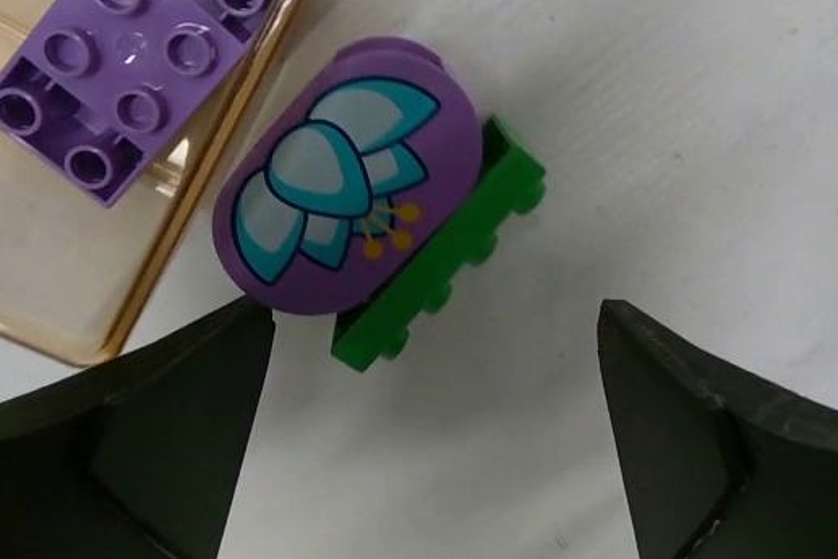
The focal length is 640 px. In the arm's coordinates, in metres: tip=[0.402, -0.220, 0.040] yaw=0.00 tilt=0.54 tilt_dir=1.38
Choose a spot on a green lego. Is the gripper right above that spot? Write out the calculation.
Green lego: pixel (371, 331)
Where the gripper would land: (431, 312)
Error right in the image ~ -0.014 m
Error up in the image ~ -0.002 m
Image right, in the arm's axes = (cos(yaw), sin(yaw)) = (cos(0.00), sin(0.00)) = (1.000, 0.000)
Image up, in the arm's axes = (-sin(yaw), cos(yaw)) = (0.000, 1.000)
Move = error right * image right + error up * image up = -0.014 * (1.000, 0.000) + (-0.002) * (0.000, 1.000) = (-0.014, -0.002) m
Goal = tip + move = (0.402, -0.220) + (-0.014, -0.002) = (0.388, -0.222) m
Length of the move = sqrt((-0.014)**2 + (-0.002)**2) = 0.014 m
Lined up (within 0.02 m)? 0.014 < 0.02, so yes
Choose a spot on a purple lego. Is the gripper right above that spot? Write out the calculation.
Purple lego: pixel (166, 7)
Where the gripper would land: (431, 312)
Error right in the image ~ -0.051 m
Error up in the image ~ 0.068 m
Image right, in the arm's axes = (cos(yaw), sin(yaw)) = (cos(0.00), sin(0.00)) = (1.000, 0.000)
Image up, in the arm's axes = (-sin(yaw), cos(yaw)) = (0.000, 1.000)
Move = error right * image right + error up * image up = -0.051 * (1.000, 0.000) + 0.068 * (0.000, 1.000) = (-0.051, 0.068) m
Goal = tip + move = (0.402, -0.220) + (-0.051, 0.068) = (0.351, -0.152) m
Length of the move = sqrt((-0.051)**2 + 0.068**2) = 0.085 m
Lined up (within 0.02 m)? 0.085 >= 0.02, so no
